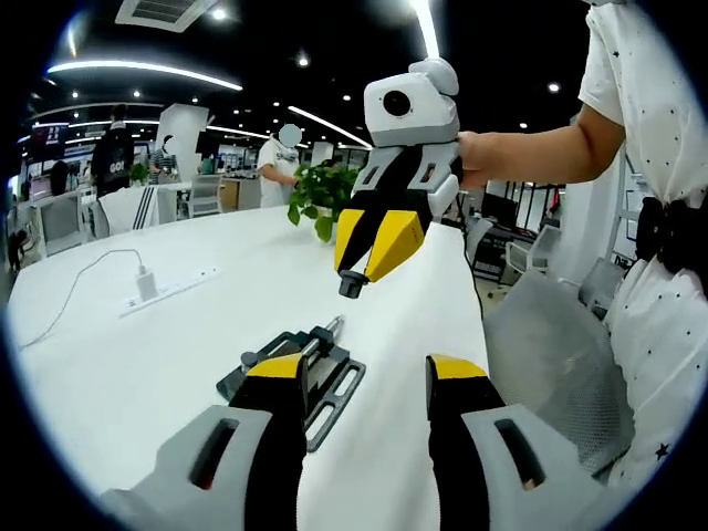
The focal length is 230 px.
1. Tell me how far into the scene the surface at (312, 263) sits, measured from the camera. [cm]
~64.7 centimeters.
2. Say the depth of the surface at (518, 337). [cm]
~32.7 centimeters.
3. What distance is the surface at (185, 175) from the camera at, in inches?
~161.8 inches.
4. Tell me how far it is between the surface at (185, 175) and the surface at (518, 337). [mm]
~6210 millimeters.
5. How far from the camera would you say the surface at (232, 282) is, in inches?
~18.1 inches.
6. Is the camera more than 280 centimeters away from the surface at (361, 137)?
Yes.
